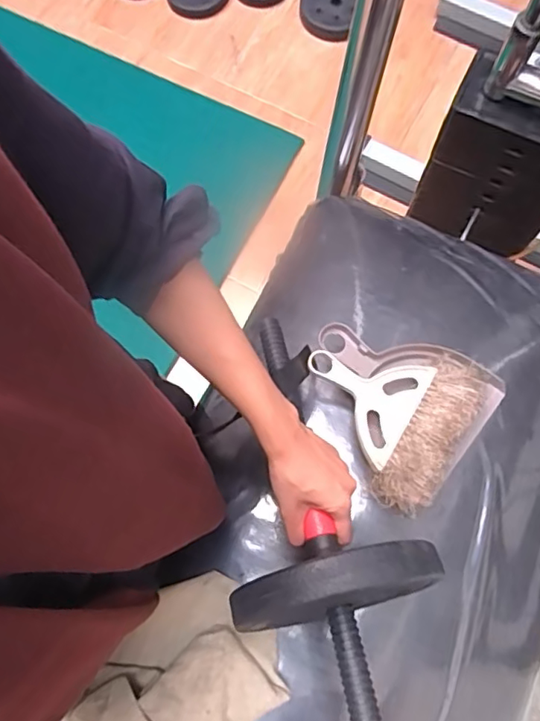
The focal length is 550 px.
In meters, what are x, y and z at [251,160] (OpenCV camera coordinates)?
(-0.051, -0.524, 1.510)

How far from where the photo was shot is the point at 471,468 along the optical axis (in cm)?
58.0

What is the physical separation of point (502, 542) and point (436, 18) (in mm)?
1499

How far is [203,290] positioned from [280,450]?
0.144m

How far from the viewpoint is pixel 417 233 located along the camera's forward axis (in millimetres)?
721

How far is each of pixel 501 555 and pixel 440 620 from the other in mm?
94

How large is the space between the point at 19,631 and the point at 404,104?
5.280 ft

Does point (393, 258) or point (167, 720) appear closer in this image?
point (167, 720)

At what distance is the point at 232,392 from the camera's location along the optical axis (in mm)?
427

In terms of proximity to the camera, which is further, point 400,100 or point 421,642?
point 400,100

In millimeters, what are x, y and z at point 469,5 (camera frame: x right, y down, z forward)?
(519, -915, 1527)

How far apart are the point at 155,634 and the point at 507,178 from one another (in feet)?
2.561

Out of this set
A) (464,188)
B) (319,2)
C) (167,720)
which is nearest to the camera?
(167,720)

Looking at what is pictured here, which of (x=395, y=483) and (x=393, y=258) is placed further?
(x=393, y=258)

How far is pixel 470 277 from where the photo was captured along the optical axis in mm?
684

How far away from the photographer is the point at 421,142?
1510 millimetres

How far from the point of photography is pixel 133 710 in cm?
43.4

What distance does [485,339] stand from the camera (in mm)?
648

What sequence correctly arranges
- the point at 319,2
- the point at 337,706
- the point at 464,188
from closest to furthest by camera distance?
the point at 337,706, the point at 464,188, the point at 319,2

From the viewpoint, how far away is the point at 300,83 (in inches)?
59.56

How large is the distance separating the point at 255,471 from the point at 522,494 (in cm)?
28.9

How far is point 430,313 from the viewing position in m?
0.649

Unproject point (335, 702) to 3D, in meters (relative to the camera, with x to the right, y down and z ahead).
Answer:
(0.062, 0.323, 0.492)
